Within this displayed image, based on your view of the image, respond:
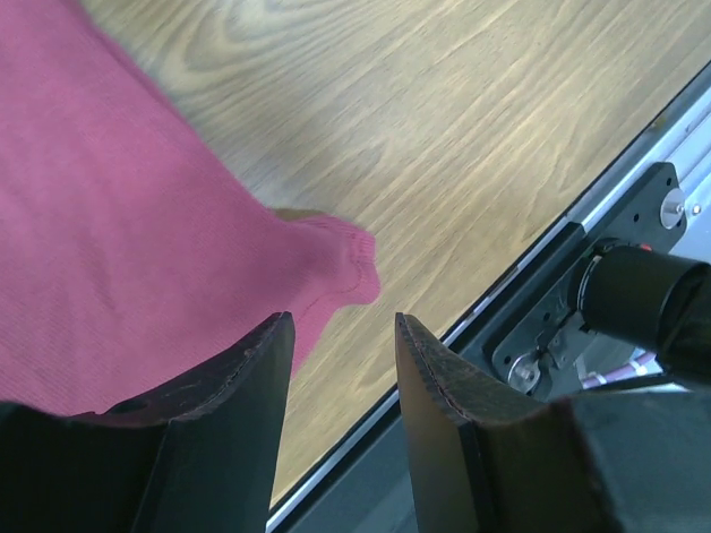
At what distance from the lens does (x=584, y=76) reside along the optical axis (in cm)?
26.4

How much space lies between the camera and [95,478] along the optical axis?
0.043m

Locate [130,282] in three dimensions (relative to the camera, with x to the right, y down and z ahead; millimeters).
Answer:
(-90, 6, 177)

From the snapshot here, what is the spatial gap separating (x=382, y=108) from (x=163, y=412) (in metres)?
0.175

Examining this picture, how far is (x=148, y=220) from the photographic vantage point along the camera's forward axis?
175 mm

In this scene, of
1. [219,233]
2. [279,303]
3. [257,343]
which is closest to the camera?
[257,343]

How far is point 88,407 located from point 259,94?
14.5cm

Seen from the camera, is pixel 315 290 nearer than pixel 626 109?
Yes

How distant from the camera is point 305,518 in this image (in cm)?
24.6

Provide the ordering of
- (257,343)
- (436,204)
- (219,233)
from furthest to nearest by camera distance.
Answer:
(436,204) > (219,233) > (257,343)

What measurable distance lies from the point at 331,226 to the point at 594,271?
0.608 ft

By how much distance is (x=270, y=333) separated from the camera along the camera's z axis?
0.396 ft

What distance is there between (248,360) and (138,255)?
0.101 metres

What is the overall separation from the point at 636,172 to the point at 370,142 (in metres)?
0.217

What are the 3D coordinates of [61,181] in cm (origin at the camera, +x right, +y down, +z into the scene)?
(-10.4, -3.0, 15.8)

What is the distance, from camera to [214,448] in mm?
67

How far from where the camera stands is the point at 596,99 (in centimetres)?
27.4

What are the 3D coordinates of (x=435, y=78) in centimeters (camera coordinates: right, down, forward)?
(3.9, -9.2, 21.8)

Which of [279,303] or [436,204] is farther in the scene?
[436,204]

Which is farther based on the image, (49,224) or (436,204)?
(436,204)

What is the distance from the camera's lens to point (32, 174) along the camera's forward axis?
6.01 inches

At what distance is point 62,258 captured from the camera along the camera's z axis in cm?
16.4

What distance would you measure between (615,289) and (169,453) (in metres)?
0.287
